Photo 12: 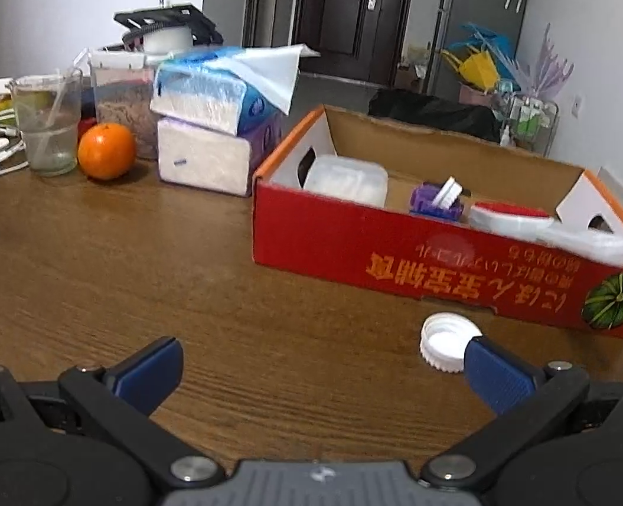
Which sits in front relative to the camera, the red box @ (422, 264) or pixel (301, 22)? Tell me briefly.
It looks like the red box @ (422, 264) is nearer.

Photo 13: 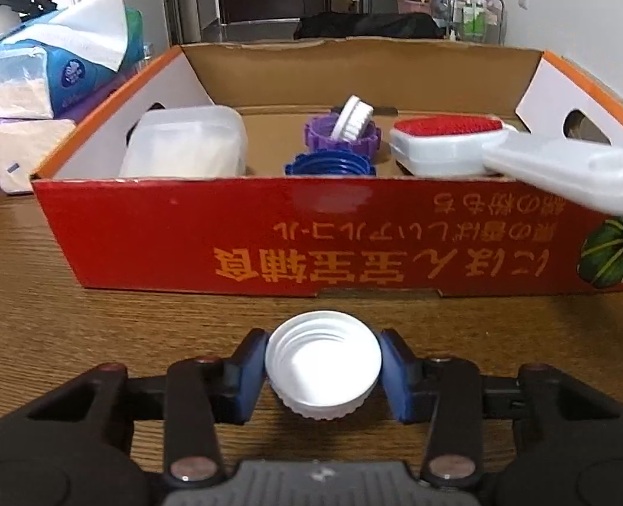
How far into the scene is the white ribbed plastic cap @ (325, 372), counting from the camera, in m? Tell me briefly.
That's 0.14m.

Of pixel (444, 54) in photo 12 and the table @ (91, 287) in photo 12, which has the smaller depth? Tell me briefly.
I'd say the table @ (91, 287) in photo 12.

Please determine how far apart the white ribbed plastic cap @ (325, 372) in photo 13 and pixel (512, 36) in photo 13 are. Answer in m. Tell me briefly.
Somewhere around 1.84m.

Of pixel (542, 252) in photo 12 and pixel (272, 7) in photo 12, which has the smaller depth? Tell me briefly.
The nearer one is pixel (542, 252) in photo 12.

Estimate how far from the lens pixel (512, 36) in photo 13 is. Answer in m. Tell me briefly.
Around 1.51m.

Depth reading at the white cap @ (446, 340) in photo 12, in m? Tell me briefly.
Its depth is about 0.27m.

